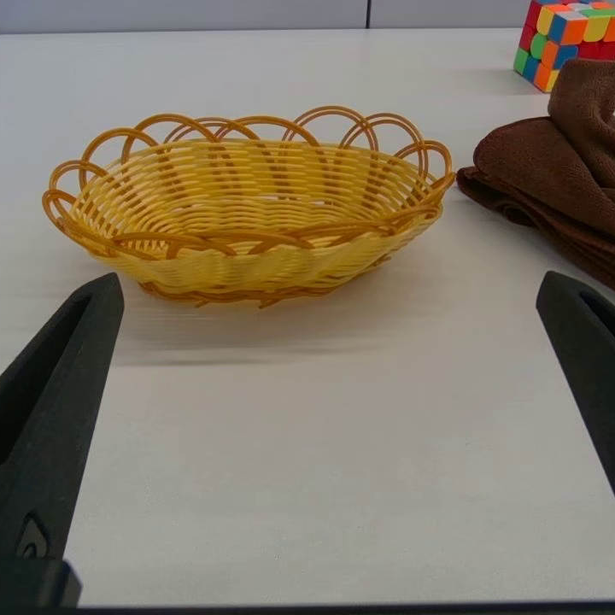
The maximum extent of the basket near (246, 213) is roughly 16.8 centimetres.
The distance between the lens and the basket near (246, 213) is 29.7 centimetres.
